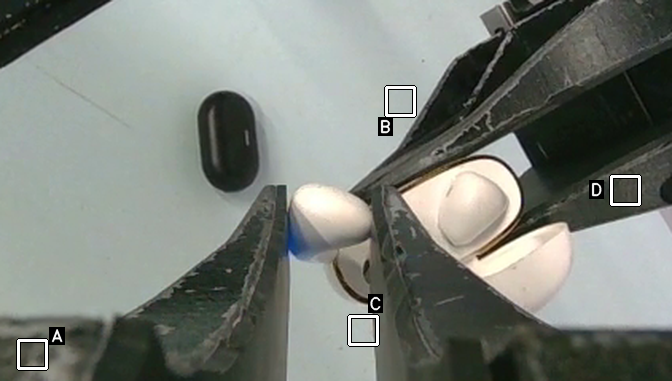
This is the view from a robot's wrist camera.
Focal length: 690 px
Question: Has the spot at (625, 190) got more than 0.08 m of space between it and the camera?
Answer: Yes.

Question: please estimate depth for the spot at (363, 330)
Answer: Close to 0.076 m.

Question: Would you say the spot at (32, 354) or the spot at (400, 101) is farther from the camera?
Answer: Looks like the spot at (400, 101).

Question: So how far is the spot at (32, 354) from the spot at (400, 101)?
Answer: About 0.536 m, straight-line.

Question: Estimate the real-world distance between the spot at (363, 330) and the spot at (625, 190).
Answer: About 0.133 m apart.

